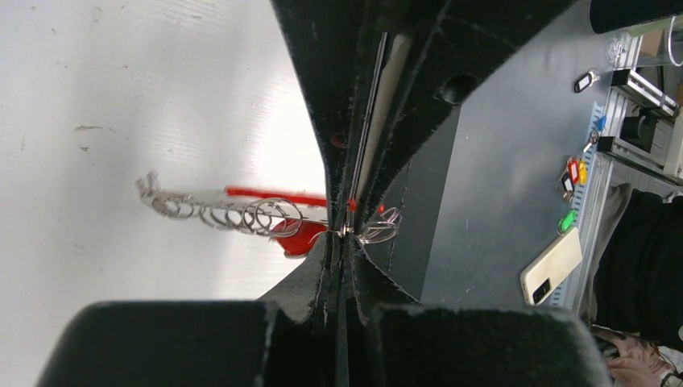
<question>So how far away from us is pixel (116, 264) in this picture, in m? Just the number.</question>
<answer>0.293</answer>
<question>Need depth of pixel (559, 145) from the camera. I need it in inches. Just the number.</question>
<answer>23.3</answer>
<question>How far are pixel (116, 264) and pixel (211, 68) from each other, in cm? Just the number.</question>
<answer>18.7</answer>
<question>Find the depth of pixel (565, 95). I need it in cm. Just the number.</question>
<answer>58.1</answer>
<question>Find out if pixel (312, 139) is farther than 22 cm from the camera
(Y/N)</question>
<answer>Y</answer>
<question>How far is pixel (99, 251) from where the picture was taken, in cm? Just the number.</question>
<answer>28.6</answer>
